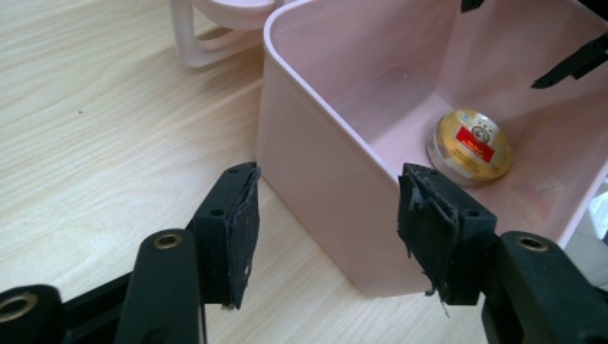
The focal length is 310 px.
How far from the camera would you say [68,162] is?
0.223 m

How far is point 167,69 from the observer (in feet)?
0.905

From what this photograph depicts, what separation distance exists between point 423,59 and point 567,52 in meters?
0.115

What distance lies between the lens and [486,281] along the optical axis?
0.236 feet

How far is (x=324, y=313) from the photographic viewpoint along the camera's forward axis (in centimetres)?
21.4

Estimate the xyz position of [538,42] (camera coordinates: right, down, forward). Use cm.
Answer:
(18.2, -10.1, 24.0)

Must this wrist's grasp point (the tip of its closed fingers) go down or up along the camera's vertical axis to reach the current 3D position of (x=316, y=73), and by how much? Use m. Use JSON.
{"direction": "up", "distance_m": 0.079}

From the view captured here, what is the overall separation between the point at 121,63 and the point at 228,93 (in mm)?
95

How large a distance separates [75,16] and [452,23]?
0.341 metres

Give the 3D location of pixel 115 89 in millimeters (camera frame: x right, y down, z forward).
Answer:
(-156, -69, 257)

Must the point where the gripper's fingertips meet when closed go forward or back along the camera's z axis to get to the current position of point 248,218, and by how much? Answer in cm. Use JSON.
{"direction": "back", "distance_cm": 2.7}

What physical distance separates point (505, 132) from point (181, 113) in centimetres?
29.4

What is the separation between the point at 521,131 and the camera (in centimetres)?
27.9

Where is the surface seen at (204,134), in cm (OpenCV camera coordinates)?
(-8.2, -3.1, 25.5)

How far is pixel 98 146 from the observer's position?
0.763 ft

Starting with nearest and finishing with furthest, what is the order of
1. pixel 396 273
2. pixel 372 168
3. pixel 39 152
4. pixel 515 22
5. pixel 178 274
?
1. pixel 178 274
2. pixel 372 168
3. pixel 396 273
4. pixel 39 152
5. pixel 515 22

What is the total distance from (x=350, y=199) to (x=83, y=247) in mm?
176

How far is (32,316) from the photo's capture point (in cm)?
5.2

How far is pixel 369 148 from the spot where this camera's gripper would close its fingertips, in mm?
29

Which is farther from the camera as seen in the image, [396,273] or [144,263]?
[396,273]

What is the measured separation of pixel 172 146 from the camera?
245 mm

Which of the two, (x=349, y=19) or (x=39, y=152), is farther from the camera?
(x=39, y=152)

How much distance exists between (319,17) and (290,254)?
157 mm

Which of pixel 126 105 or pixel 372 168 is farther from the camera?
pixel 126 105

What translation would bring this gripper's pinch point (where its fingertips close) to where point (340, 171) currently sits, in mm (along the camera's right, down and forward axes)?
(8, -8, 39)

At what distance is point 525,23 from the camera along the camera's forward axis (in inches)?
9.43

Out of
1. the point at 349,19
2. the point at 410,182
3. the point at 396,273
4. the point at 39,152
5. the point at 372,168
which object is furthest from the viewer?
the point at 39,152
